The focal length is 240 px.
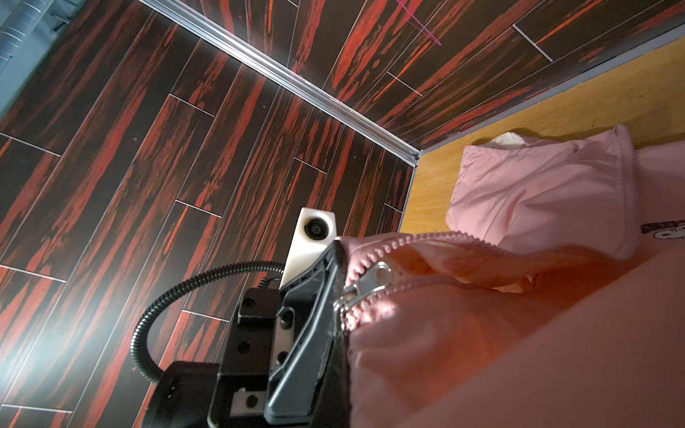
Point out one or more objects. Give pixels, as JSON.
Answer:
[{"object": "light-pink thin fabric jacket", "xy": [519, 352]}, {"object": "dark red-streaked wall panels", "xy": [45, 315]}]

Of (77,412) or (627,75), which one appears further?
(77,412)

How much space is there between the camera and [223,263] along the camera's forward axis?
628 millimetres

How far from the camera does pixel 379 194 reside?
831 mm

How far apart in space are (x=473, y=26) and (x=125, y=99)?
0.77 metres

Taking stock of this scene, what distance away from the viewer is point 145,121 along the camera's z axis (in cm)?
58.5

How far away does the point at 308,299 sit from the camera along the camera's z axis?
0.456 ft

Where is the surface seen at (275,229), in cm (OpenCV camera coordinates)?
(-20.9, 4.9, 68.4)

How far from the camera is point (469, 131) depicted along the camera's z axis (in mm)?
634

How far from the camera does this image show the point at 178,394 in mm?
175

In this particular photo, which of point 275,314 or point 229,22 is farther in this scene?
point 229,22

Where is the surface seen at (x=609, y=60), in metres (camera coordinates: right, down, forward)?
(0.440, -0.238, 0.402)

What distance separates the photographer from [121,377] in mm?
534

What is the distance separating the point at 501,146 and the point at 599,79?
16.2 cm

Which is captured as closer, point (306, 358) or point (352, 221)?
point (306, 358)

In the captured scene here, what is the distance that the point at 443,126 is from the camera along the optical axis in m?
0.69

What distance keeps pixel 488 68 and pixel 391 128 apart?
34.4 cm

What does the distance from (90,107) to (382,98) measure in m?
0.70
